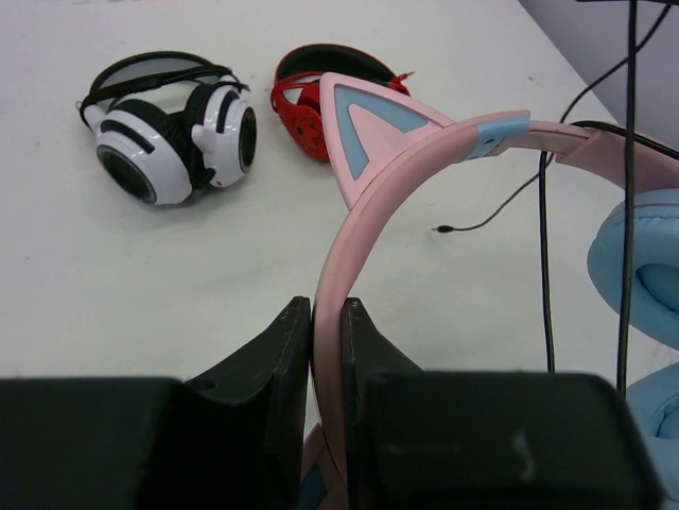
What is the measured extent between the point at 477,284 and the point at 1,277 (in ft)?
1.501

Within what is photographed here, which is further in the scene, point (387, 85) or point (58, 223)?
point (387, 85)

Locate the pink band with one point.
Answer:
(337, 250)

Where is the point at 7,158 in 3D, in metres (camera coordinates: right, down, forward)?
(-0.331, -0.100, 0.405)

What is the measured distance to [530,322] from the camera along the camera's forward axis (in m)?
0.451

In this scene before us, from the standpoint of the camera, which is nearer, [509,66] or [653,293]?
[653,293]

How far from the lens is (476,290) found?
17.87 inches

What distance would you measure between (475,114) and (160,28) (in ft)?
1.432

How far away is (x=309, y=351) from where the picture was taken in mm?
129

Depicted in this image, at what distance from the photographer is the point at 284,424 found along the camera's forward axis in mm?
84

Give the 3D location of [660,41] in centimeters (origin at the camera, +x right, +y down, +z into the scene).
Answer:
(46.1, -31.6, 59.5)

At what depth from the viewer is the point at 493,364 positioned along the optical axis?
0.419 m

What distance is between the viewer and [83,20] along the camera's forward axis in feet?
1.655

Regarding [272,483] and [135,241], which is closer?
[272,483]

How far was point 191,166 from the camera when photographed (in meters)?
0.362

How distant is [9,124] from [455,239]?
19.30 inches

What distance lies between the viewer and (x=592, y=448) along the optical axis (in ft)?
0.100

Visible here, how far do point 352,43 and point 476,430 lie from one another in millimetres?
652
